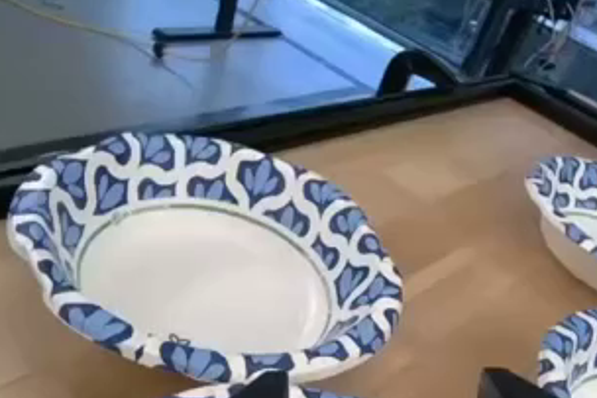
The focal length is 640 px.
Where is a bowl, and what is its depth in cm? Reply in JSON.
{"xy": [205, 255], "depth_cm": 34.6}
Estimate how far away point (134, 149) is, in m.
0.34
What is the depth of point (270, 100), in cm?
259.9
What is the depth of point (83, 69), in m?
2.33
